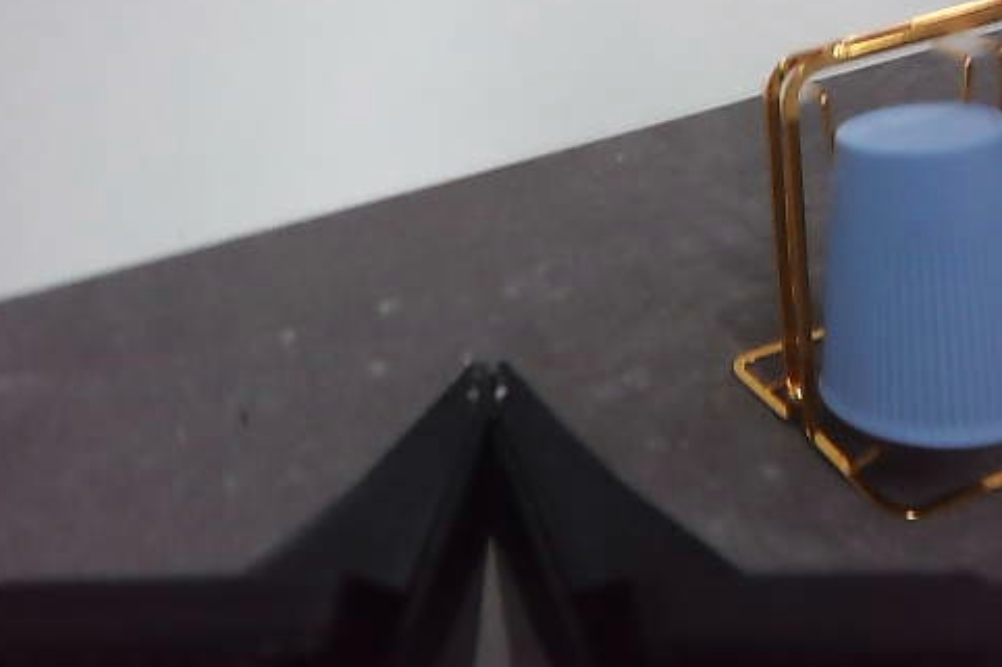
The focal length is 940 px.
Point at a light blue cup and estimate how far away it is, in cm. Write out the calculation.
Position in the image: (936, 350)
Endpoints: (892, 106), (947, 446)
Apparent span = sqrt((947 - 892)^2 + (446 - 106)^2) = 344 px
True span ≈ 12.4 cm
Distance = focal length * true span / apparent span = 940 * 12.4 / 344 = 33.9 cm
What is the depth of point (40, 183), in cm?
72.2
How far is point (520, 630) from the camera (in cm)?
10.1
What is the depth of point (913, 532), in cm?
36.1
